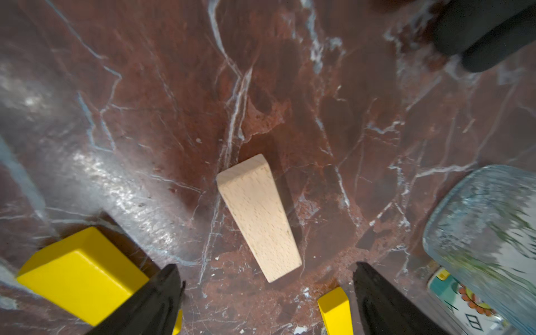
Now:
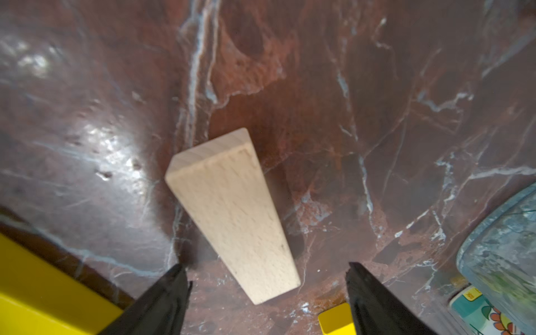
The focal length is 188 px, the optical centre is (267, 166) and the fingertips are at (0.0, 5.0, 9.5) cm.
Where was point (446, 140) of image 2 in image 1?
[393, 151]
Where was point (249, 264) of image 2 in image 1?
[265, 247]
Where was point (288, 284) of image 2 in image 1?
[293, 263]
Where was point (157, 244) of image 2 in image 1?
[199, 238]
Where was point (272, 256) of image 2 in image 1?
[281, 240]
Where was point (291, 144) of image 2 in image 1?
[289, 161]
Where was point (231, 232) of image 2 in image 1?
[255, 222]
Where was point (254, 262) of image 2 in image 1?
[269, 245]
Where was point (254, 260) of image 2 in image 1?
[269, 243]
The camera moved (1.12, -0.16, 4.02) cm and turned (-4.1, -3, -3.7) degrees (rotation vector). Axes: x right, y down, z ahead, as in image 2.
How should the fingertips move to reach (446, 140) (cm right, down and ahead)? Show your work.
In image 1: (393, 151)
Lens distortion: small
With the camera's turn undone = (393, 151) rotated by (4.1, 3, 3.7) degrees = (410, 145)
Shift in x = 410 - 446 = -36 px
Pixels from centre = 410 - 267 = 143 px
Depth = (focal length * move right - pixels from centre * move ahead) / shift = (188 * 1.12 - 143 * 4.02) / (-36) = (210.56 - 574.86) / (-36) = -364.3 / (-36) = 10.1 cm
Right of the camera = (x - centre x) * depth / focal length = (446 - 267) * 10.1 / 188 = 9.6 cm
Down from the camera = (y - centre y) * depth / focal length = (140 - 166) * 10.1 / 188 = -1.4 cm
From the fingertips = (right, down, depth) - fingertips = (9.6, -1.4, 10.1) - (0.0, 5.0, 9.5) = (9.6, -6.4, 0.6) cm
Between the fingers? no
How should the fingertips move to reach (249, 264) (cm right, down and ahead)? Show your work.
In image 1: (265, 247)
Lens distortion: small
With the camera's turn undone = (265, 247) rotated by (4.1, 3, 3.7) degrees = (270, 232)
Shift in y = 232 - 264 = -32 px
Pixels from centre = 232 - 166 = 66 px
Depth = (focal length * move down - pixels from centre * move ahead) / shift = (188 * (-0.16) - 66 * 4.02) / (-32) = (-30.08 - 265.32) / (-32) = -295.4 / (-32) = 9.2 cm
Right of the camera ~ -0.9 cm
Down from the camera ~ 4.5 cm
From the fingertips = (right, down, depth) - fingertips = (-0.9, 4.5, 9.2) - (0.0, 5.0, 9.5) = (-0.9, -0.5, -0.3) cm
Between the fingers? yes
